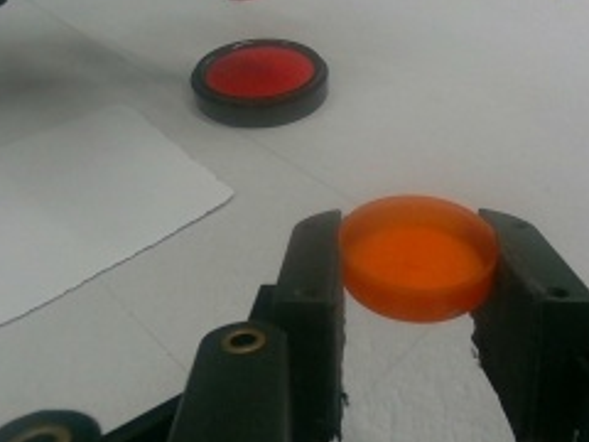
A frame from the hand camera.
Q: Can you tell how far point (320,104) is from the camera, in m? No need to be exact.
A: It's 0.27 metres away.
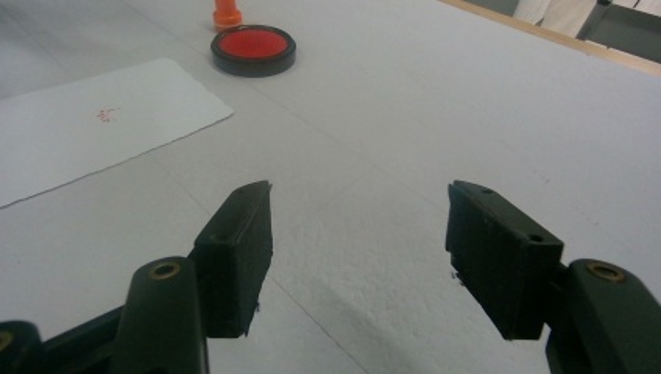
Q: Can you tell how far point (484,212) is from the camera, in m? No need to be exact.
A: It's 0.08 metres away.
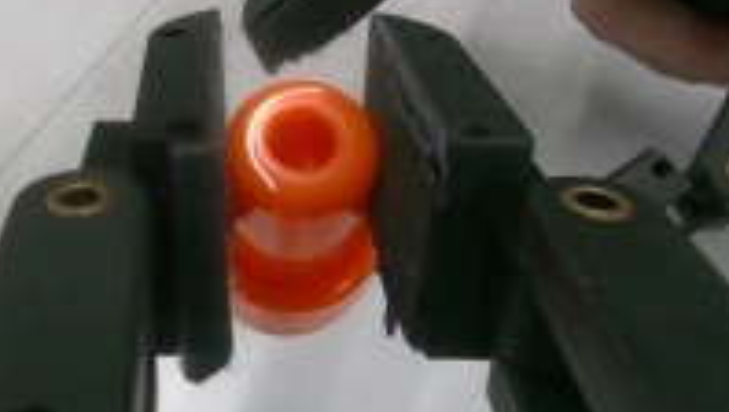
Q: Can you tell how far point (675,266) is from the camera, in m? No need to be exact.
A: It's 0.07 metres away.
